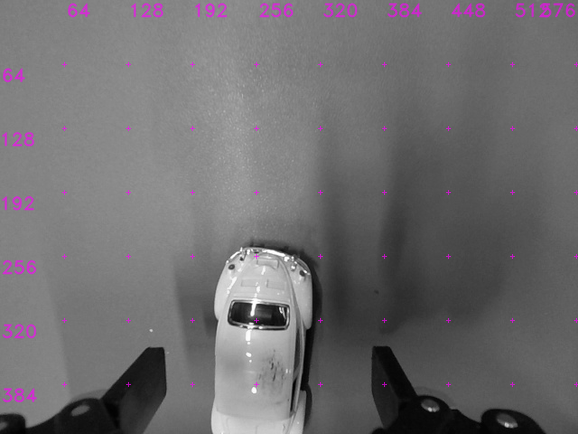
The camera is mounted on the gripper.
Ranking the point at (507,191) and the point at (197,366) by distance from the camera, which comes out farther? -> point at (197,366)
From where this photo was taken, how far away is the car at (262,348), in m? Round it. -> 0.14
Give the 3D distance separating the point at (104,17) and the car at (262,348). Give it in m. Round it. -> 0.16
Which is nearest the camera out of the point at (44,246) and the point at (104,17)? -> point at (104,17)
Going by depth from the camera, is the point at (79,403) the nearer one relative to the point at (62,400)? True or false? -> true
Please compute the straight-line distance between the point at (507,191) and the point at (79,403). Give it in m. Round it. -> 0.18
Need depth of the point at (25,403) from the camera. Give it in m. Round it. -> 0.20
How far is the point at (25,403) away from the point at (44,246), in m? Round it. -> 0.10
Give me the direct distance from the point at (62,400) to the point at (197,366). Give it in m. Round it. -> 0.09
